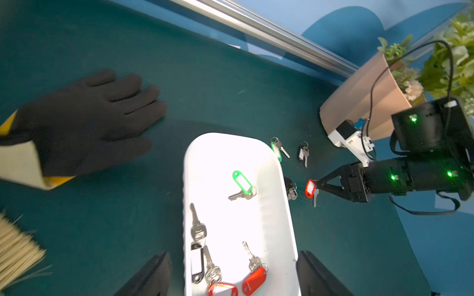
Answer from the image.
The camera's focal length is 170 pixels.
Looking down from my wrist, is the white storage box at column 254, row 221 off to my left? no
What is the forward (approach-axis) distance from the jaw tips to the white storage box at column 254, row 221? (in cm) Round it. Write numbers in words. fifteen centimetres
